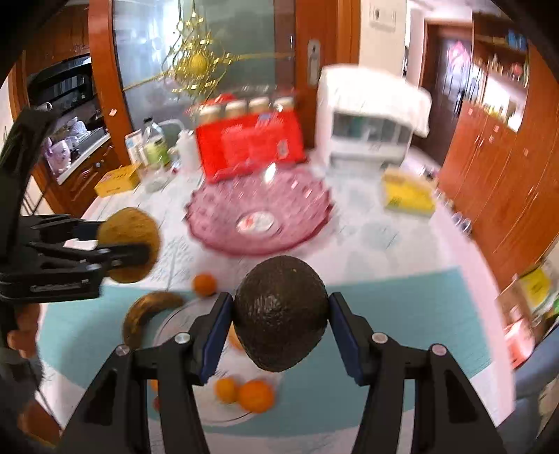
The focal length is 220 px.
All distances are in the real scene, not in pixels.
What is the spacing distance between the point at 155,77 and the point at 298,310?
79.8 centimetres

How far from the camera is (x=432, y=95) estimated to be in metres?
1.850

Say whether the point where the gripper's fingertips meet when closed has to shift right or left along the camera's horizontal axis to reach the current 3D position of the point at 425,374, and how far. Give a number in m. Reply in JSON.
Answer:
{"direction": "right", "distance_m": 0.056}

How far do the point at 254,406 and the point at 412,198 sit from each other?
49.9 centimetres

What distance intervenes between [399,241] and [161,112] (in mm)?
820

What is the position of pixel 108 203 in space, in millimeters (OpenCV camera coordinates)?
(-564, -122, 528)

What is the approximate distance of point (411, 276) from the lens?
343 millimetres

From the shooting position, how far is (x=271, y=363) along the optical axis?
0.114 metres

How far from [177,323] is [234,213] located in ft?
0.845

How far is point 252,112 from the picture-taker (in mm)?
489

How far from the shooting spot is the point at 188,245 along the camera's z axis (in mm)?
403

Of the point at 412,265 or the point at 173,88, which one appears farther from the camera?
the point at 173,88

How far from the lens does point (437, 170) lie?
2.056 meters

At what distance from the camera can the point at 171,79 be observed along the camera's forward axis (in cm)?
48.0

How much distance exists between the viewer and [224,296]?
112 millimetres

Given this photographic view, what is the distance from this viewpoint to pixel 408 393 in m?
0.209

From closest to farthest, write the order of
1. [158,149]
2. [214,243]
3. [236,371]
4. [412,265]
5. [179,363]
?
[179,363] → [236,371] → [214,243] → [412,265] → [158,149]

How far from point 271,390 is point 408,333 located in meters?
0.226

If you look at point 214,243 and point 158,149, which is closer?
point 214,243

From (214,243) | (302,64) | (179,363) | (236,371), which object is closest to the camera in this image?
(179,363)

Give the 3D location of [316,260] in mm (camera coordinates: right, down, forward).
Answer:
(65, 36, 376)

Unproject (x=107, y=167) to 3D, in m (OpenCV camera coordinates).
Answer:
(-1.431, -0.603, 1.265)

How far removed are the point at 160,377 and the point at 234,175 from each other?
0.464 metres

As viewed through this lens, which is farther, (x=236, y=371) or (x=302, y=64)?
(x=302, y=64)

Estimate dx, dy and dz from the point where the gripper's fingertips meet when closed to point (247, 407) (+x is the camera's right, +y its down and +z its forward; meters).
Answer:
(-0.041, 0.163, 0.067)

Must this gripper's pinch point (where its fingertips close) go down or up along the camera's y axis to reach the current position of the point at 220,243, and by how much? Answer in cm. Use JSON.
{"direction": "up", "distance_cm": 3.1}

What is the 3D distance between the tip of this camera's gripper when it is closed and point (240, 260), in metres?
0.260
